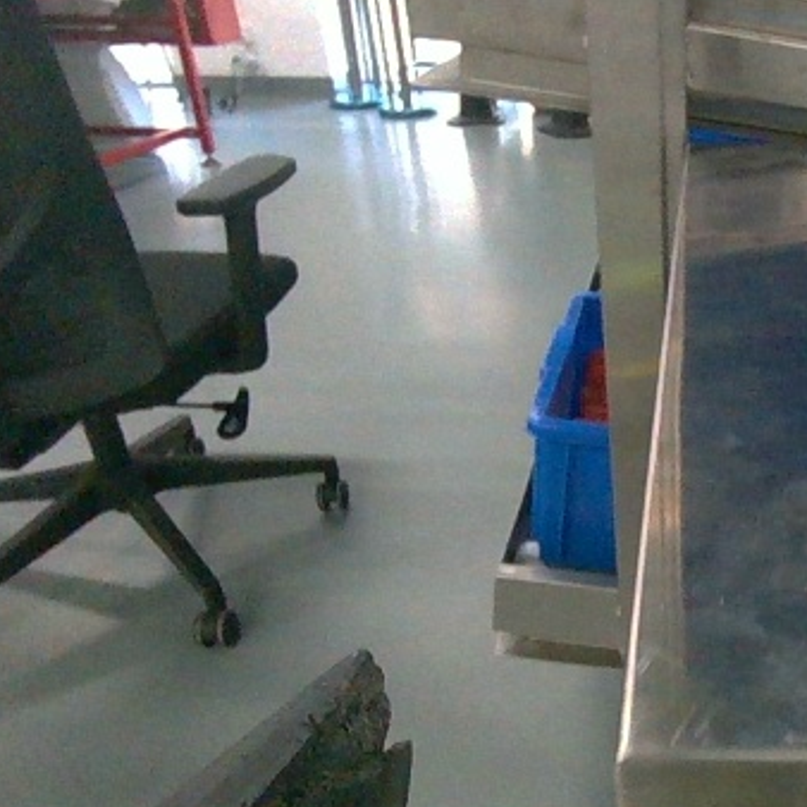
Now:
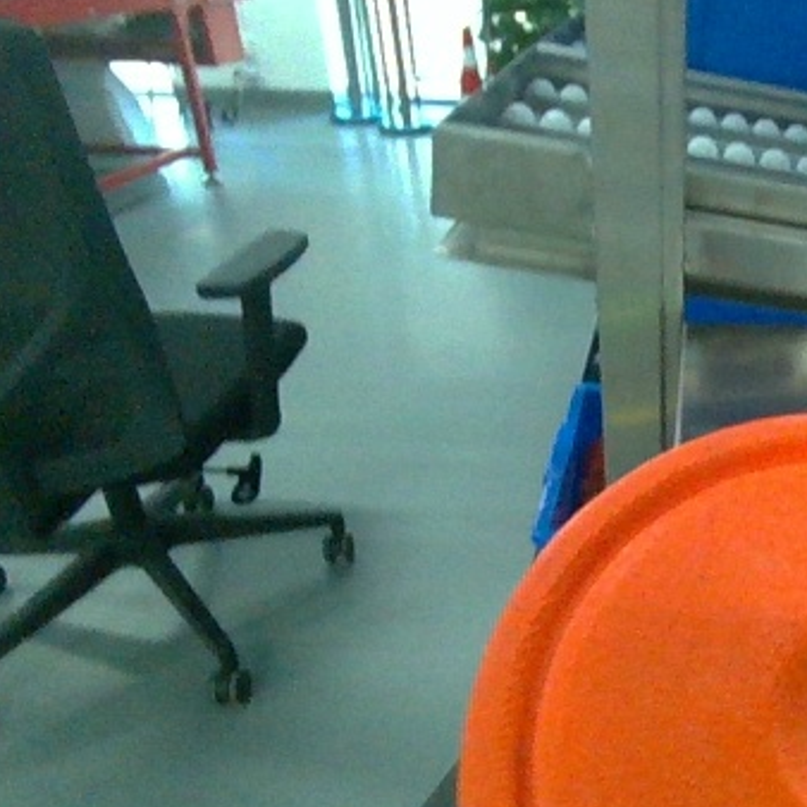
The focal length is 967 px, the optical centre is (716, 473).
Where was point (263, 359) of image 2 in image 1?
[248, 286]
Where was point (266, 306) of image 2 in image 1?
[251, 229]
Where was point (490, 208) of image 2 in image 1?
[473, 24]
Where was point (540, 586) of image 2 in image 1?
moved
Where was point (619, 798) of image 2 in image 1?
out of view
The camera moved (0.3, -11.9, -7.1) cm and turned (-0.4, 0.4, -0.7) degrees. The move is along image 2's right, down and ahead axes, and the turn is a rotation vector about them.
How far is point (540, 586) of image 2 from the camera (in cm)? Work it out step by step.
Same point in image 1: it moved, so can't triangulate
Estimated depth ≈ 6.7 cm
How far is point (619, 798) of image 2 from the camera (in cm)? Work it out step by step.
Same point in image 1: out of view, so can't triangulate
Estimated depth ≈ 6.4 cm
